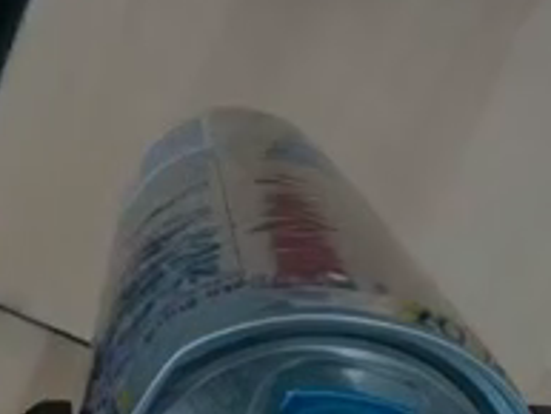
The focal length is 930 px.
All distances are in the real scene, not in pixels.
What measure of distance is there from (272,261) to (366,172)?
18.9 centimetres

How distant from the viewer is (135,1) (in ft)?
0.930

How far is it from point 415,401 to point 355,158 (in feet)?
0.658

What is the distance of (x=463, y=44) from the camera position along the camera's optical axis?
287 millimetres

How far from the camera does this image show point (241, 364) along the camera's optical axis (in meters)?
0.089

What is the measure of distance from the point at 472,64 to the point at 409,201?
0.148 ft

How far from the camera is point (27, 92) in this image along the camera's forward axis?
0.933 ft

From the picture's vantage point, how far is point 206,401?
89 mm

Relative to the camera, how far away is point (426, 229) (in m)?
0.291

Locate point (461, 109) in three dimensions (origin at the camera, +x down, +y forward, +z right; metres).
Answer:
(-0.029, 0.288, 0.056)

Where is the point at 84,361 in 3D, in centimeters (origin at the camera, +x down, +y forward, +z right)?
(5.7, 33.4, -7.1)

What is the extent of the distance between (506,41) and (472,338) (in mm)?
210

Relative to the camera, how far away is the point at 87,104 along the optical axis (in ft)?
0.935

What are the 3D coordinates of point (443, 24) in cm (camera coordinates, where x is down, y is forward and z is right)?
(-5.4, 28.7, 5.0)

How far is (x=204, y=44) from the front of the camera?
28.5 cm

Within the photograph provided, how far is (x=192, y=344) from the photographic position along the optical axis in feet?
0.288

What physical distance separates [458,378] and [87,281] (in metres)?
0.214
